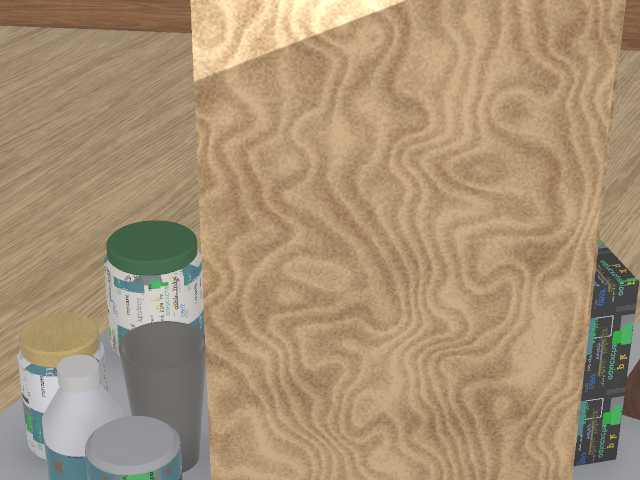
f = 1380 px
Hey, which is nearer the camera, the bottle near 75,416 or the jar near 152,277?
The bottle.

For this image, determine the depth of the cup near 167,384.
3.5 feet.

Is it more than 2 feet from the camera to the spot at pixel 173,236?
Yes.

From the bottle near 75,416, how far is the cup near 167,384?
0.3 feet.

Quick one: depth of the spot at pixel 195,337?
3.6 feet.

